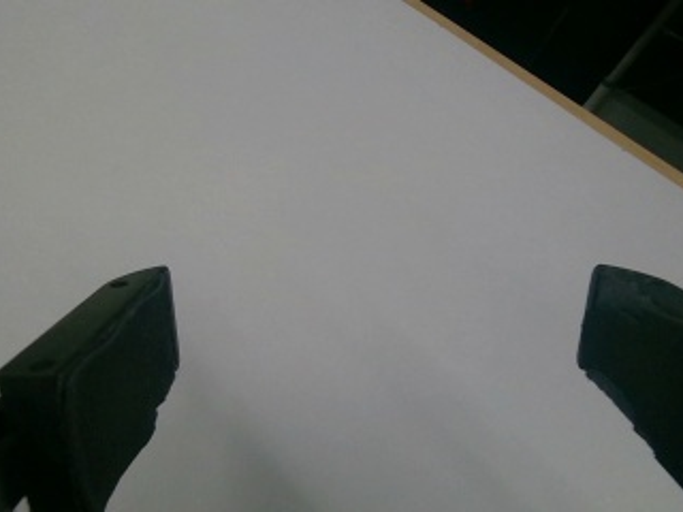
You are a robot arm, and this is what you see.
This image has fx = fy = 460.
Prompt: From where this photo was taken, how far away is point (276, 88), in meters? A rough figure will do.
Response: Approximately 0.27 meters.

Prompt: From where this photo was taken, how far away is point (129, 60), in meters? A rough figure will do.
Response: Approximately 0.24 meters.

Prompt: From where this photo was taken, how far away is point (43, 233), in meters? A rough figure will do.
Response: Approximately 0.16 meters.

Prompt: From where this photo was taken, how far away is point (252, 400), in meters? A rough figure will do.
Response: Approximately 0.14 meters.

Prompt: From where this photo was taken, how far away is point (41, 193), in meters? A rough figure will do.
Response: Approximately 0.17 meters.

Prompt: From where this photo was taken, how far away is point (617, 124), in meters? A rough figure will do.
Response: Approximately 1.51 meters.

